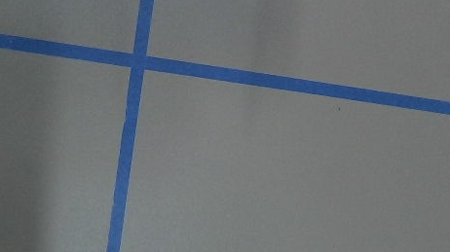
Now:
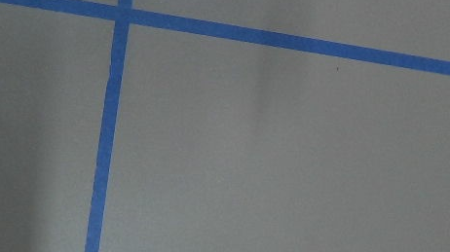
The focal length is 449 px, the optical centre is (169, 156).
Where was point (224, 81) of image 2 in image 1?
[233, 122]
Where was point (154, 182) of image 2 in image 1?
[167, 217]
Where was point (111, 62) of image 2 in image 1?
[127, 106]
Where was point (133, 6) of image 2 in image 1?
[148, 53]
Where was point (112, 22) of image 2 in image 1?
[128, 69]
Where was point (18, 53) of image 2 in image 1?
[41, 98]
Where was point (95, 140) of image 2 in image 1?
[112, 178]
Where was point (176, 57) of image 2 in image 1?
[188, 101]
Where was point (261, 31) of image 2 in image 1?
[267, 75]
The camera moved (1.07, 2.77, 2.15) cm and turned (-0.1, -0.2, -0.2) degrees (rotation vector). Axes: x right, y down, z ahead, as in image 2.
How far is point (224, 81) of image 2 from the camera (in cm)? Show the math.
Same point in image 1: (233, 122)
Lens distortion: small
Without the rotation = (233, 122) rotated by (0.1, 0.2, 0.2) degrees = (235, 121)
Disparity in y = 121 − 81 = 40 px
Pixels from centre = 121 − 156 = -35 px
Depth = (focal length × move down − pixels from centre × move ahead) ÷ disparity = (449 × 2.77 − (-35) × 2.15) ÷ 40 = (1243.73 − (-75.25)) ÷ 40 = 1318.98 ÷ 40 = 33.0 cm
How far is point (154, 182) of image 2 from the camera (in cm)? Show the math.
Same point in image 1: (167, 217)
Lens distortion: small
Without the rotation = (167, 217) rotated by (0.1, 0.2, 0.2) degrees = (168, 216)
Disparity in y = 216 − 182 = 34 px
Pixels from centre = 216 − 156 = 60 px
Depth = (focal length × move down − pixels from centre × move ahead) ÷ disparity = (449 × 2.77 − 60 × 2.15) ÷ 34 = (1243.73 − 129) ÷ 34 = 1114.73 ÷ 34 = 32.8 cm
